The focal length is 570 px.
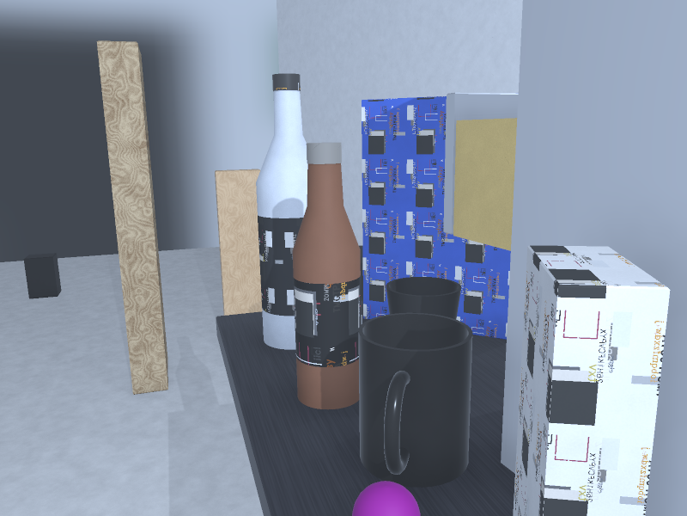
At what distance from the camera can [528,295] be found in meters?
0.296

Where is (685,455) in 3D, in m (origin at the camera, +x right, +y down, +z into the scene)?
(0.171, 0.098, 0.286)

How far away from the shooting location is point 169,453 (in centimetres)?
178.4

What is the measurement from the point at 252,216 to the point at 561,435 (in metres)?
2.316

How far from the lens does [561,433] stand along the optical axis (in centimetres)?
23.7

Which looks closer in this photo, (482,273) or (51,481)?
(482,273)

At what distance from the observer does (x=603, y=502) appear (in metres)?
0.241

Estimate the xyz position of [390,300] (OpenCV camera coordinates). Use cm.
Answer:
(4.5, 4.1, 55.6)

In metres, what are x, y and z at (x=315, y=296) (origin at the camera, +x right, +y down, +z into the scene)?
(-0.024, 0.032, 0.487)

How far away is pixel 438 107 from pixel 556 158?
12.90 inches

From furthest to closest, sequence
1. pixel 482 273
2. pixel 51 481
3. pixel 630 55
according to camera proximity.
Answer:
pixel 51 481
pixel 482 273
pixel 630 55

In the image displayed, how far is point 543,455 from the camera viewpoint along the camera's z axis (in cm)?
24.9

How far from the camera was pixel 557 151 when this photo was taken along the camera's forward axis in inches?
13.45

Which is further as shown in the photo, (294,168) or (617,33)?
(294,168)

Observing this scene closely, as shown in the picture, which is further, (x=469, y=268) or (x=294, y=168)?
(x=469, y=268)

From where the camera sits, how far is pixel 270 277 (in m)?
0.639

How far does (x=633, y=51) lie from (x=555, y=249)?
0.353 feet

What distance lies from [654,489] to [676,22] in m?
0.236

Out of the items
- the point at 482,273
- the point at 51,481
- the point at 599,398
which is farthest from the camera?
the point at 51,481

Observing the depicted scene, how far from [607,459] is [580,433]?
0.052 feet

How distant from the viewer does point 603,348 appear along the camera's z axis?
0.745 ft

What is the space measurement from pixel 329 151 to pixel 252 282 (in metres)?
2.119

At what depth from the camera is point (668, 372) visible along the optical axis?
290 mm
